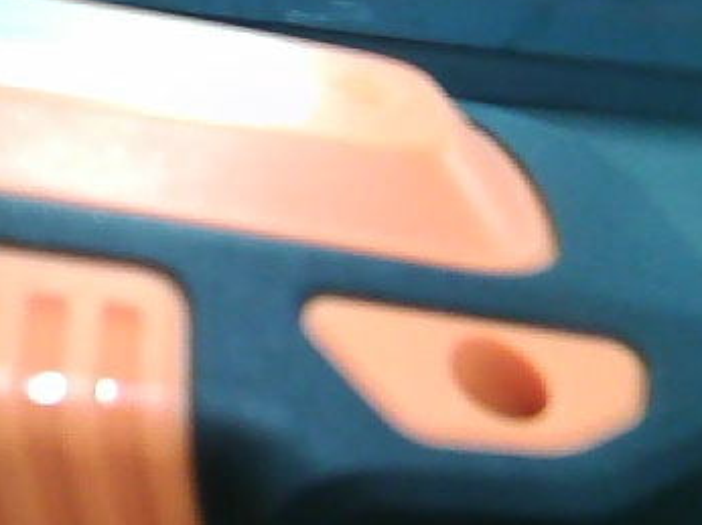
- lens-to-scanner gun at (116, 355) distance: 5 centimeters.
- estimated depth of the surface at (74, 110): 7 centimeters.
- sensor-to-surface at (609, 345) distance: 6 centimeters.
- the surface at (1, 118) distance from lens: 7 centimeters.
- the surface at (593, 41) or the surface at (337, 495) nearer camera: The surface at (337, 495).
- spatial distance the surface at (1, 118) to the surface at (337, 495): 3 centimeters.
- the surface at (593, 41) to the surface at (74, 110) dist: 67 centimeters.
